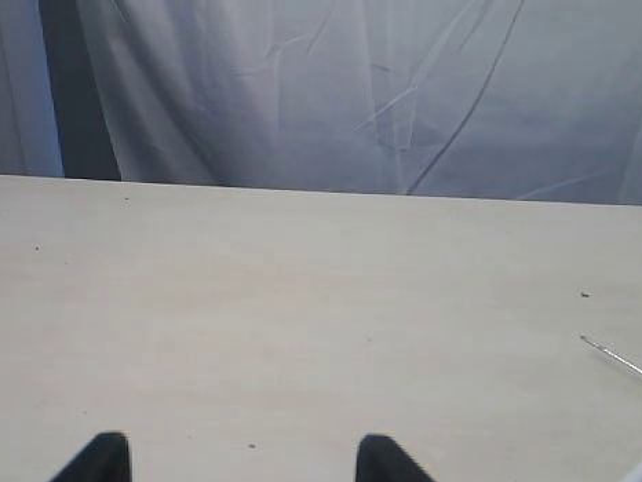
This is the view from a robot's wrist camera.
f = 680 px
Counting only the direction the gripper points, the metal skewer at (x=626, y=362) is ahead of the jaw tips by 28.9 cm.
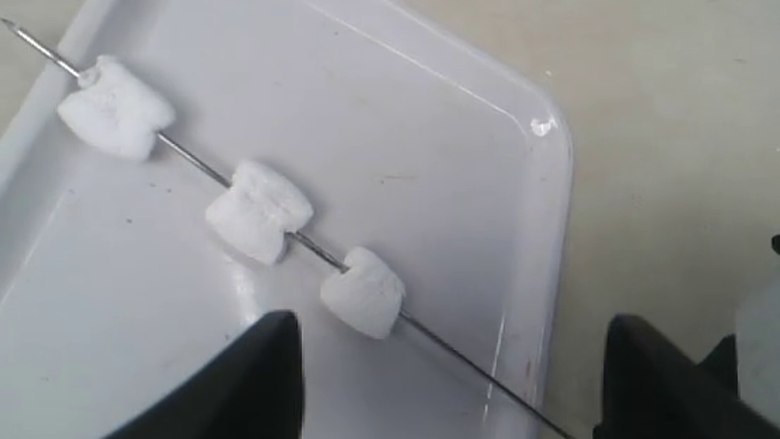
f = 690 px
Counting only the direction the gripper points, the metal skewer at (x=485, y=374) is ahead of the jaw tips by 11.3 cm.
